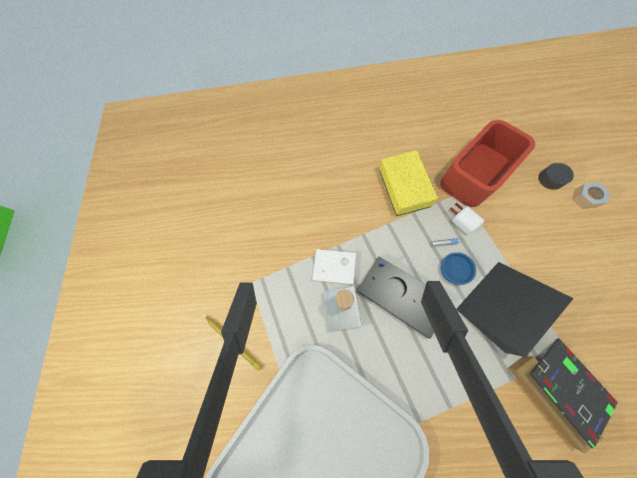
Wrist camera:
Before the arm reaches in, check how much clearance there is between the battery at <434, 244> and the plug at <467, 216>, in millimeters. 18 millimeters
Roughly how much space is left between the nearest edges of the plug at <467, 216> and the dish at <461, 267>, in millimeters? 39 millimeters
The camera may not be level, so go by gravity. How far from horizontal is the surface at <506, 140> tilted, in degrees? 90 degrees
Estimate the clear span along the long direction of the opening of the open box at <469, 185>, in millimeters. 116 millimeters
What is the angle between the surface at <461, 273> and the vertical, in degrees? 90 degrees
